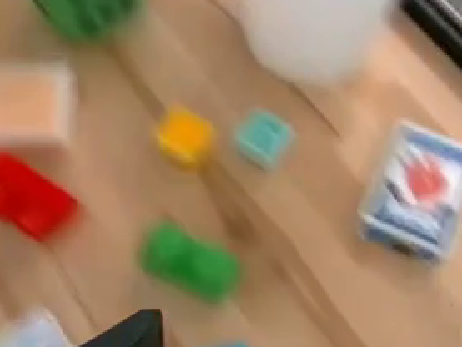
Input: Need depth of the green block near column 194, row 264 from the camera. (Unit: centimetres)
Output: 35.0 cm
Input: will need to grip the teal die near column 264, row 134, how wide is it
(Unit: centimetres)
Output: 3.9 cm
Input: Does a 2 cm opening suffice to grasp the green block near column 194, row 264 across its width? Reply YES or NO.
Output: NO
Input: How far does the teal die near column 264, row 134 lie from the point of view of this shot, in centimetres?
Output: 40.2 cm
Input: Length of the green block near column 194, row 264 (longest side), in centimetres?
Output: 6.5 cm
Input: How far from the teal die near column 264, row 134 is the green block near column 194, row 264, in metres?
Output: 0.116 m
